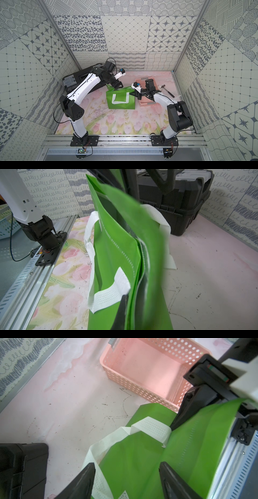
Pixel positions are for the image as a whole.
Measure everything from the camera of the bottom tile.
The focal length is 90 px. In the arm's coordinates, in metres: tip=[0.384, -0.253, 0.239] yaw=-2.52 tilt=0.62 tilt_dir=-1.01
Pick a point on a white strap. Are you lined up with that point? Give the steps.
White strap: pixel (150, 427)
Where the gripper would land if lowered straight down: (124, 441)
Error right in the picture ≈ 0.039 m
Error up in the picture ≈ 0.041 m
Picture right, in the arm's axes = (cos(yaw), sin(yaw)) = (cos(-2.52), sin(-2.52)) = (-0.813, -0.582)
Picture up, in the arm's axes = (-sin(yaw), cos(yaw)) = (0.582, -0.813)
Move = error right · picture right + error up · picture up = 0.039 · (-0.813, -0.582) + 0.041 · (0.582, -0.813) = (-0.008, -0.056) m
Target = tip + move = (0.384, -0.253) + (-0.008, -0.056) = (0.376, -0.309) m
Length of the move = √((-0.008)² + (-0.056)²) = 0.057 m
Lined up (within 0.02 m)? 0.057 ≥ 0.02, so no
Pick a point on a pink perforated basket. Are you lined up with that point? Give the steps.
Pink perforated basket: pixel (125, 382)
Where the gripper would land if lowered straight down: (124, 441)
Error right in the picture ≈ 0.003 m
Error up in the picture ≈ 0.175 m
Picture right, in the arm's axes = (cos(yaw), sin(yaw)) = (cos(-2.52), sin(-2.52)) = (-0.813, -0.582)
Picture up, in the arm's axes = (-sin(yaw), cos(yaw)) = (0.582, -0.813)
Move = error right · picture right + error up · picture up = 0.003 · (-0.813, -0.582) + 0.175 · (0.582, -0.813) = (0.099, -0.144) m
Target = tip + move = (0.384, -0.253) + (0.099, -0.144) = (0.483, -0.397) m
Length of the move = √(0.099² + (-0.144)²) = 0.175 m
Lined up (within 0.02 m)? 0.175 ≥ 0.02, so no
